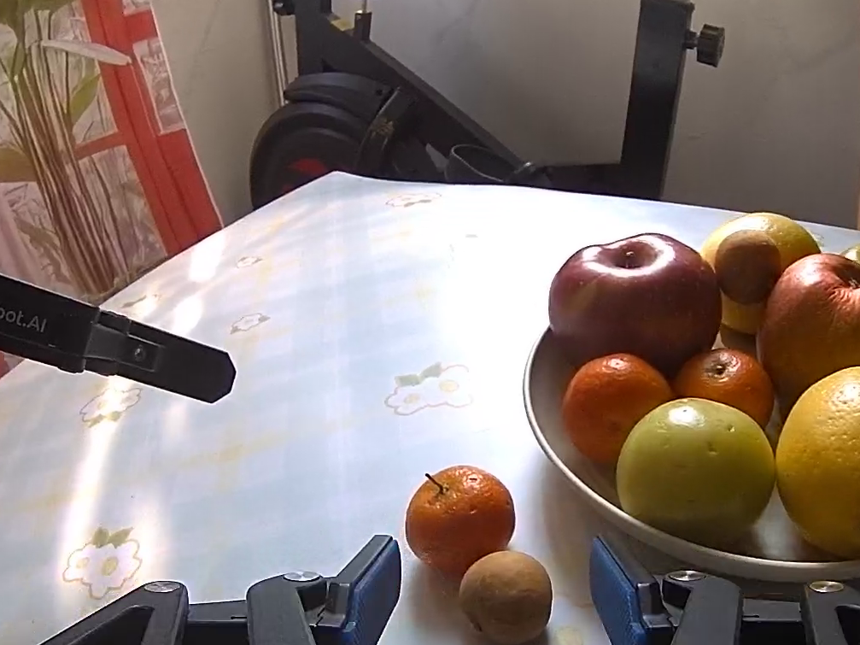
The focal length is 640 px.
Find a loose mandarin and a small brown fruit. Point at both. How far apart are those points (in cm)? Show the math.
Loose mandarin: pixel (460, 520), depth ≈ 19.1 cm
Small brown fruit: pixel (505, 597), depth ≈ 17.0 cm
Gap in the image plane ≈ 2.2 cm
Depth gap = 19.1 − 17.0 = 2.1 cm
Total distance = √(gap in the image plane² + depth gap²) = √(2.2² + 2.1²) = 3.0 cm
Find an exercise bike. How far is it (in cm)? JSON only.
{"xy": [412, 102], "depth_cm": 89.4}
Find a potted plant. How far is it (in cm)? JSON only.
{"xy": [38, 40], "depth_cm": 55.4}
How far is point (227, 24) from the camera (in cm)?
110.3
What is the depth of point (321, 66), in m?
0.93
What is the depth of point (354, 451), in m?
0.26
